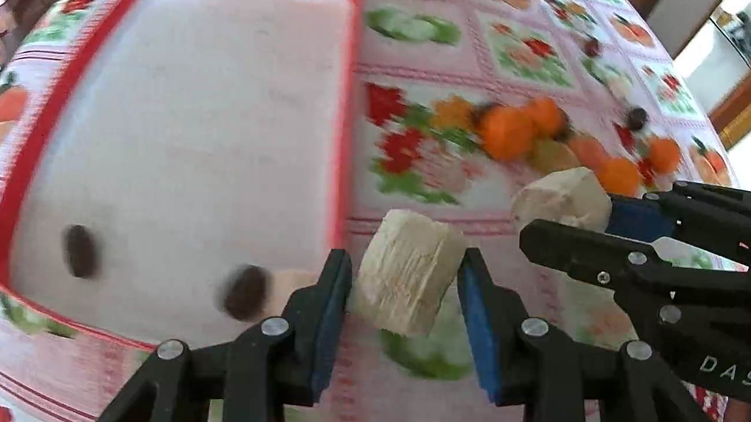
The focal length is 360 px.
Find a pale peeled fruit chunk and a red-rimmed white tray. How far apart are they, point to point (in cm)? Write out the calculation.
Pale peeled fruit chunk: at (413, 257), depth ≈ 10.4 cm
Red-rimmed white tray: at (192, 133), depth ≈ 18.9 cm
Gap in the image plane ≈ 13.8 cm
Depth gap = 18.9 − 10.4 = 8.5 cm
Total distance = √(gap in the image plane² + depth gap²) = √(13.8² + 8.5²) = 16.2 cm
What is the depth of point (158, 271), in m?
0.143
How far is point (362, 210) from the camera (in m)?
0.196
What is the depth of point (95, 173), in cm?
15.5
